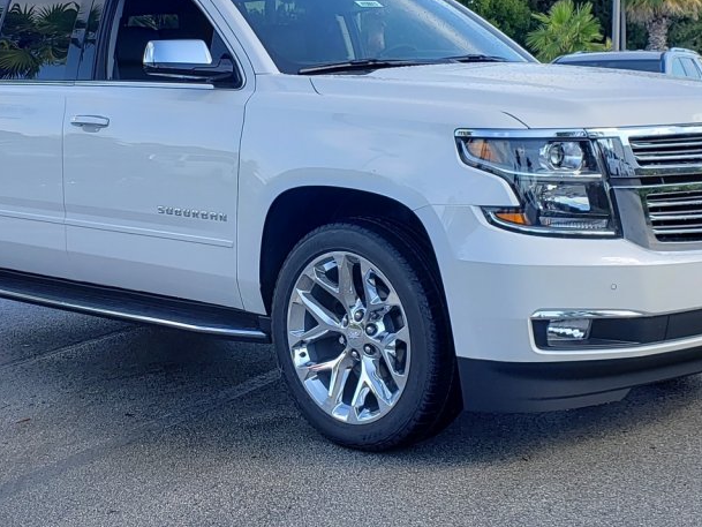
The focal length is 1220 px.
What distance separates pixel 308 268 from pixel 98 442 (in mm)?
1119

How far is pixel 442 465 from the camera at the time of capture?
447 centimetres

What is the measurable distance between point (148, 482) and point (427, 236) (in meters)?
1.32

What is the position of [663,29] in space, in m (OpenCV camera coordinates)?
(10.43, -7.81, 40.45)

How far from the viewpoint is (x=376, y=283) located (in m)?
4.52

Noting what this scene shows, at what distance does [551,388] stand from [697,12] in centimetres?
4059

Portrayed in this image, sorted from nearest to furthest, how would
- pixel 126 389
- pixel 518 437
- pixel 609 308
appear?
1. pixel 609 308
2. pixel 518 437
3. pixel 126 389

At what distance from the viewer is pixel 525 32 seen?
48.1m

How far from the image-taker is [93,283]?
222 inches

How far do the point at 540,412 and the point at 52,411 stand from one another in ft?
7.48

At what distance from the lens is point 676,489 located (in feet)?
13.6

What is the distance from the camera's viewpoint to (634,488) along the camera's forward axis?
13.7 ft

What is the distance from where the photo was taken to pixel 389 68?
505cm

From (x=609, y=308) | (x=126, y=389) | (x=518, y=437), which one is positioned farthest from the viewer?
(x=126, y=389)

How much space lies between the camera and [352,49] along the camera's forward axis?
5.24 m

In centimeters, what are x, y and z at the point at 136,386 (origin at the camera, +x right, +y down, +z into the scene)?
(-101, 58, 576)

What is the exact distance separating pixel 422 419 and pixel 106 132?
6.53ft

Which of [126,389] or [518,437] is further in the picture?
[126,389]

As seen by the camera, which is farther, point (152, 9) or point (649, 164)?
point (152, 9)

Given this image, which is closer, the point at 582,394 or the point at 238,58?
the point at 582,394

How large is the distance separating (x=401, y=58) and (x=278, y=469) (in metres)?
1.92

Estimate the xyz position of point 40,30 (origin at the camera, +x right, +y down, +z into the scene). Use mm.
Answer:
(-1533, -1150, 5930)

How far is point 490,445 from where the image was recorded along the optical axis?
4.69 metres
